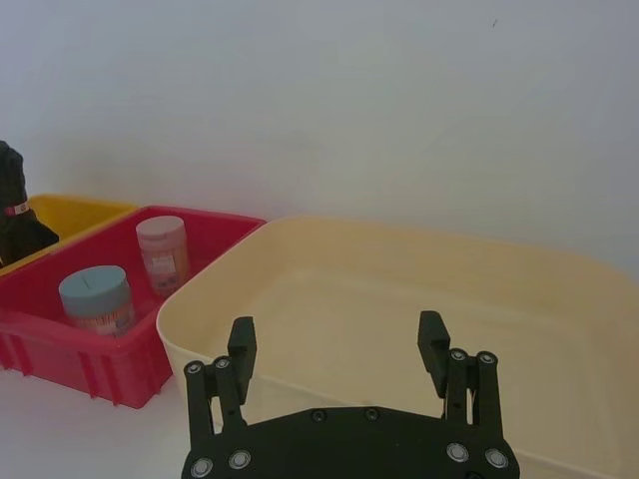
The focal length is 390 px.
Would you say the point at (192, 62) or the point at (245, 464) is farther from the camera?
point at (192, 62)
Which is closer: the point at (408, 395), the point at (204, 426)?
point at (204, 426)
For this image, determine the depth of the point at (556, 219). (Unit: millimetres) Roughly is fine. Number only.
395
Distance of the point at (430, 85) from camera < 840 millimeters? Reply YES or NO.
YES
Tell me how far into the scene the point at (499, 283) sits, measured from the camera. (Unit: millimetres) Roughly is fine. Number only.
419
